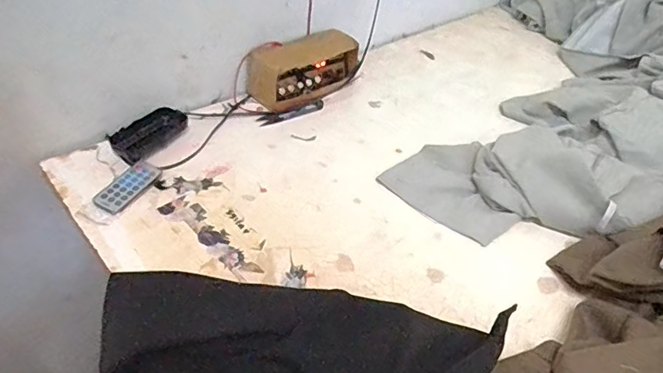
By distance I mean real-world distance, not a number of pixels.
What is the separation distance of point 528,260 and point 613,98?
347 mm

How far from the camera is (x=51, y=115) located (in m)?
0.602

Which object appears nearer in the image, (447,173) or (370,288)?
(370,288)

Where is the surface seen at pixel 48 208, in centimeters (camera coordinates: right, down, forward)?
(-40.1, 3.1, 67.5)

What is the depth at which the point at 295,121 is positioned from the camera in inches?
28.55

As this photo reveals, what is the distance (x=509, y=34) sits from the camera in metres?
1.036

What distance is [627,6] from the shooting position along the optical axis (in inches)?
35.58

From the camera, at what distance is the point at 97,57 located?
587 mm

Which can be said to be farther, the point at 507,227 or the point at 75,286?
the point at 75,286

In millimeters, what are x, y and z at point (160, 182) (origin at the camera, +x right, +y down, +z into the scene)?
(-214, -5, 597)

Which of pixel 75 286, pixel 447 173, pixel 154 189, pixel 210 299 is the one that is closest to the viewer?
pixel 210 299

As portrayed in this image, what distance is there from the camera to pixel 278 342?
0.422 metres

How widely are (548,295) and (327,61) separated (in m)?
0.479

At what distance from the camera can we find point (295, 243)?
555 millimetres

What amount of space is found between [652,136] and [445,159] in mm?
295

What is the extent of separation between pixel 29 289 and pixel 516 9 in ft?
3.609

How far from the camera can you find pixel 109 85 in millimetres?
628

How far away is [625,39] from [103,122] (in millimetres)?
930

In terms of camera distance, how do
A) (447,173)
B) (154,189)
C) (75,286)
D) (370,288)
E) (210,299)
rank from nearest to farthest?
(210,299)
(370,288)
(154,189)
(447,173)
(75,286)

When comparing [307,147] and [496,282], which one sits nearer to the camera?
[496,282]

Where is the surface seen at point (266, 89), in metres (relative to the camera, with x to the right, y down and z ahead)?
(-0.098, -0.146, 0.717)

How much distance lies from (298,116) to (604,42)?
632 millimetres

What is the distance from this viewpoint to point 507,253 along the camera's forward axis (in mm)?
572
